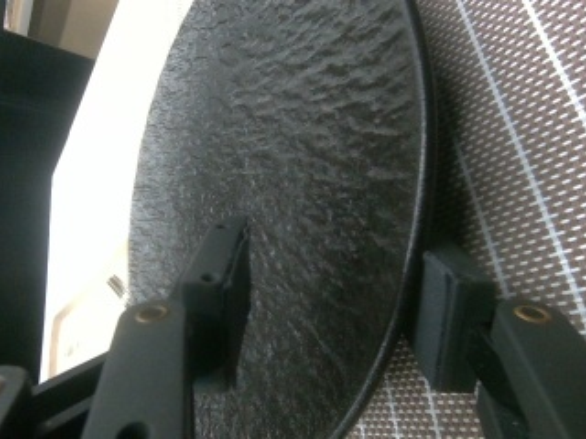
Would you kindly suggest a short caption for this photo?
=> Gripper jaws around a dark, textured disc
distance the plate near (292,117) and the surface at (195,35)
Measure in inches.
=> About 3.7 inches.
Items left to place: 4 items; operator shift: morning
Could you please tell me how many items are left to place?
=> 4 items
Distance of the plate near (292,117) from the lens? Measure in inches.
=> About 5.5 inches.
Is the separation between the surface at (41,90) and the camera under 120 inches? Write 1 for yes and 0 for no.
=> 1
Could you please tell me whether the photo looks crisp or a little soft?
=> A little soft
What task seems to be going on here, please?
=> Gripping a dark plate-like object by its edge
